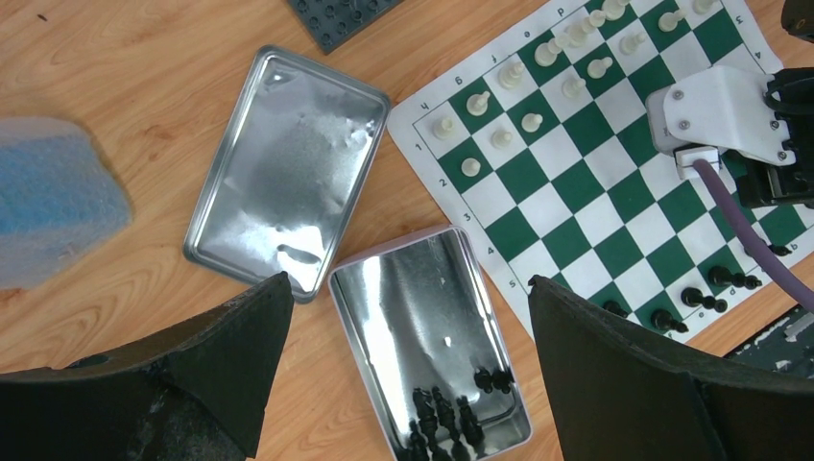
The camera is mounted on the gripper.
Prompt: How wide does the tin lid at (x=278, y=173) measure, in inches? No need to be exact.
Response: 5

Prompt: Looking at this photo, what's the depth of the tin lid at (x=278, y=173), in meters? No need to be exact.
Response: 0.35

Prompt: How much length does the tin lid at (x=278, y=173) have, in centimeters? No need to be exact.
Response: 20

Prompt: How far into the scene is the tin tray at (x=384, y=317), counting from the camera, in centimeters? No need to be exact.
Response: 37

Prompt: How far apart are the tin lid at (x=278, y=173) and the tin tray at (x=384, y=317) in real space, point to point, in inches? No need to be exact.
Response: 6

